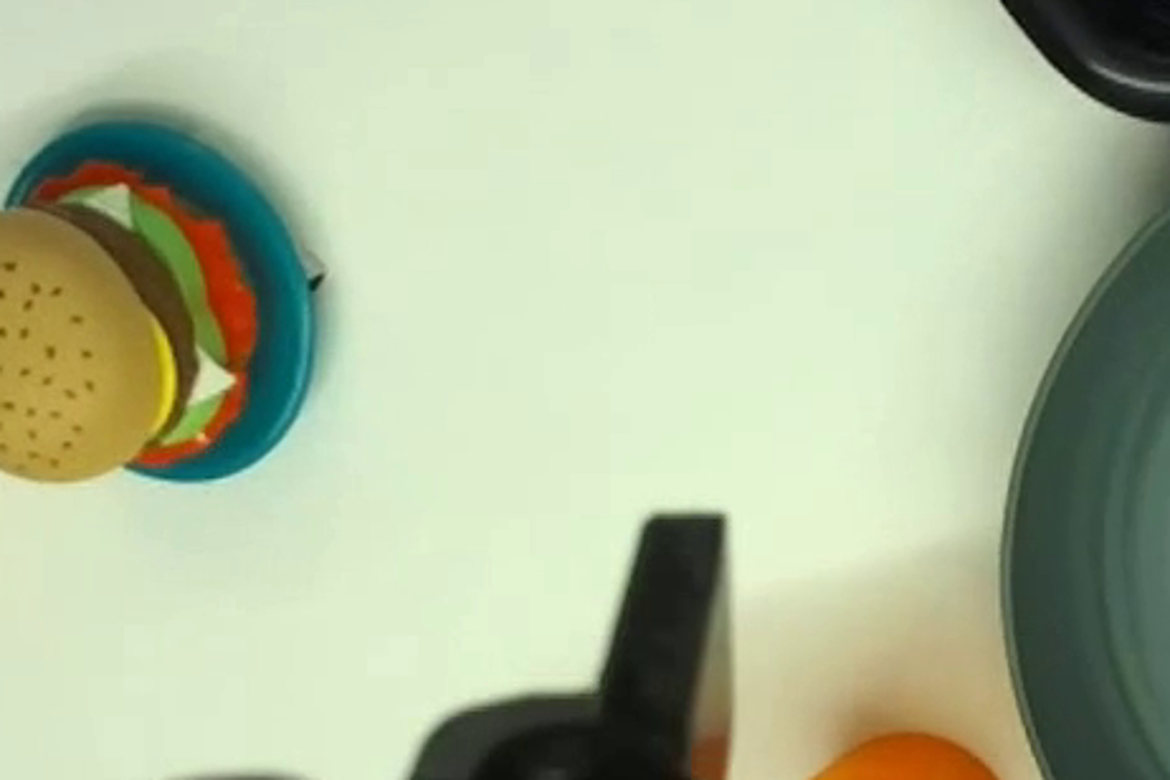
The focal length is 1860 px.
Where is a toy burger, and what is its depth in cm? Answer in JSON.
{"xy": [115, 297], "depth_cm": 43.9}
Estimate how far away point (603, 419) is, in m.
0.471
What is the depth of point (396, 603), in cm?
50.4
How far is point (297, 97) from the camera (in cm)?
47.0
